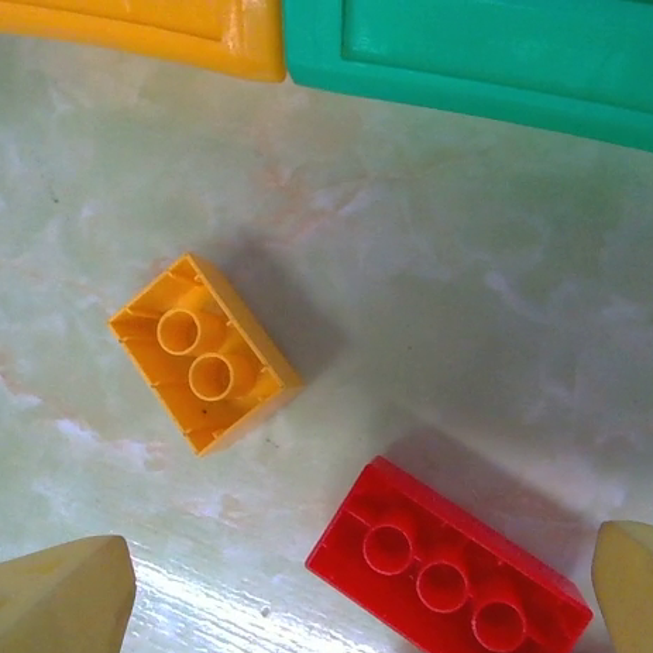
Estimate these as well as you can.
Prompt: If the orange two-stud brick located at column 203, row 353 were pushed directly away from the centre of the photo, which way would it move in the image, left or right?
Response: left

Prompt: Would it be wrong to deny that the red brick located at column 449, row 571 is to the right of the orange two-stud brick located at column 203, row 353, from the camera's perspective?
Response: yes

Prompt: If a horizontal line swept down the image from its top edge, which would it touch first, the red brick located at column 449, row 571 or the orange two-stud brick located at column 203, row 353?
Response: the orange two-stud brick

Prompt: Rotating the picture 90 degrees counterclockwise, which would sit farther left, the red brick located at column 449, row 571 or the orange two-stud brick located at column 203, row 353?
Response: the orange two-stud brick

